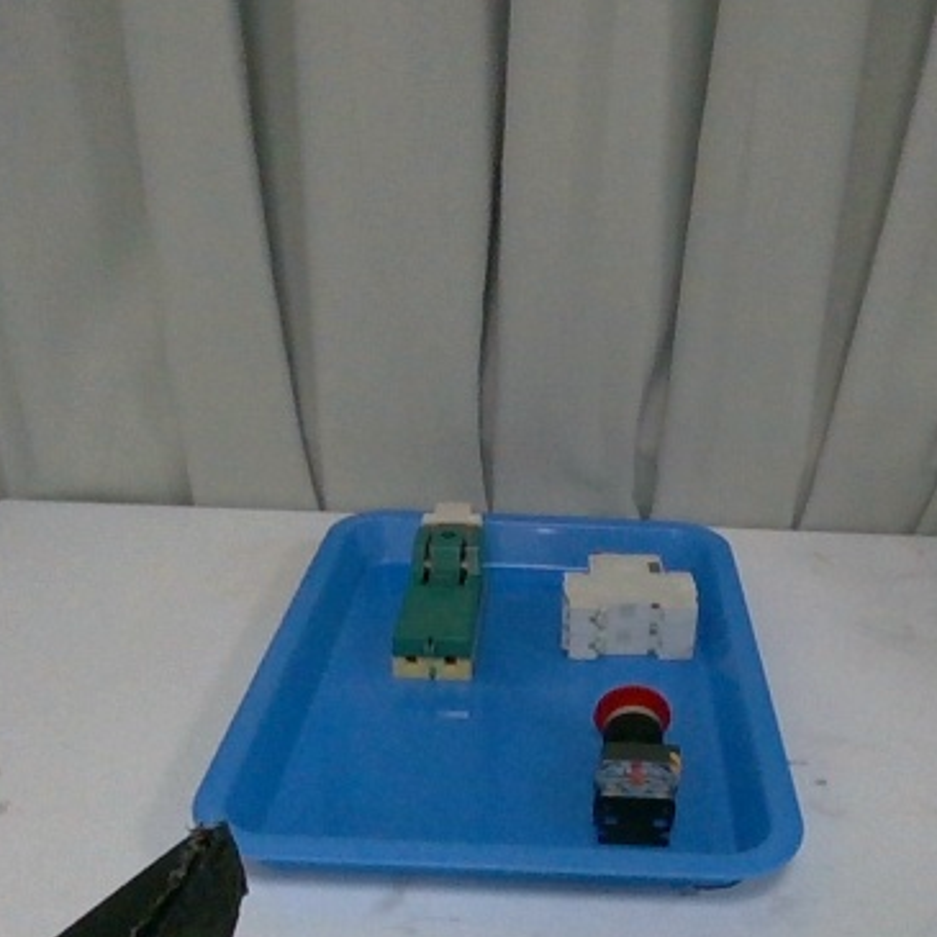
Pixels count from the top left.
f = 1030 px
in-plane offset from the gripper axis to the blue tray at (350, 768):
10.6 cm left, 25.1 cm down.
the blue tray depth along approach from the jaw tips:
33.1 cm.
